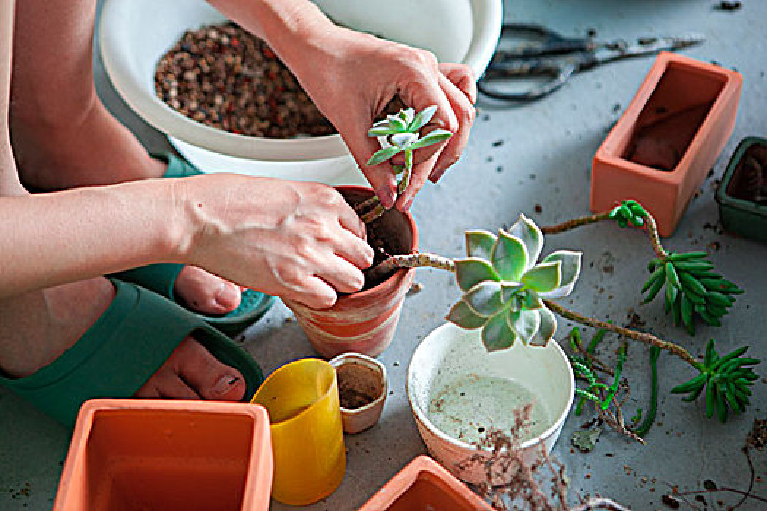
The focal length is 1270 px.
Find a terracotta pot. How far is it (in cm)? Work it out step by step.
Position in the image: (666, 139)
Edges: (602, 210), (715, 66)
Span in pixels = √((715 − 602)² + (210 − 66)²) = 183 px
Physical span ≈ 14.2 cm
Distance = focal length × physical span / span in pixels = 1270 × 14.2 / 183 = 98.5 cm
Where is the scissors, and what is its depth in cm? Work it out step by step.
Position in the image: (560, 59)
Edges: (487, 70), (703, 38)
Span in pixels = √((703 − 487)² + (70 − 38)²) = 218 px
Physical span ≈ 19.0 cm
Distance = focal length × physical span / span in pixels = 1270 × 19.0 / 218 = 110.7 cm
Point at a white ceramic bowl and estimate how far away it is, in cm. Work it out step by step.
Position in the image: (477, 361)
Edges: (408, 394), (574, 384)
Span in pixels = √((574 − 408)² + (394 − 384)²) = 166 px
Physical span ≈ 11.3 cm
Distance = focal length × physical span / span in pixels = 1270 × 11.3 / 166 = 86.5 cm
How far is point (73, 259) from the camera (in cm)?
76.4
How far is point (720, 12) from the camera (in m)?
1.128
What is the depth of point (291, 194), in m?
0.791
